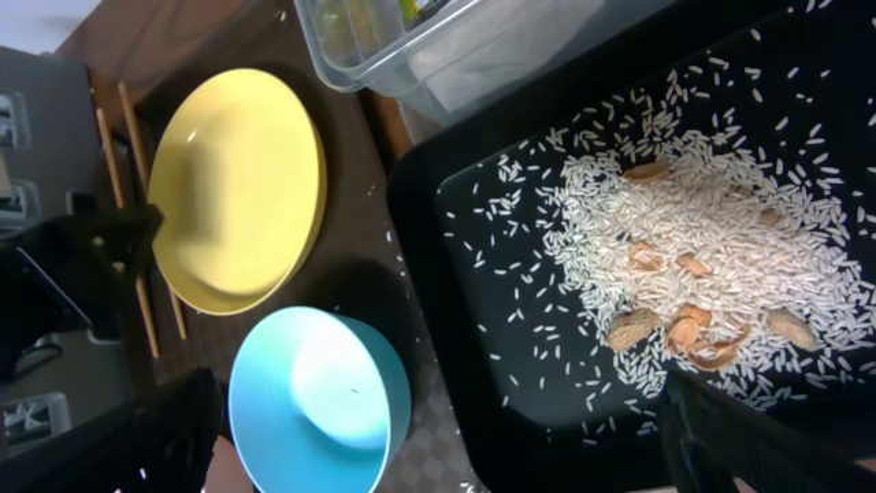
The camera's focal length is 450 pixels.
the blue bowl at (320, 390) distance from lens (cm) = 29.8
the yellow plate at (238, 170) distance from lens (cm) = 34.5
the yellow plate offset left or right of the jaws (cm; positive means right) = -15.4
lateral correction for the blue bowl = left
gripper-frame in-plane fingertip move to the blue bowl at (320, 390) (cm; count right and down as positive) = [-7.7, 14.2]
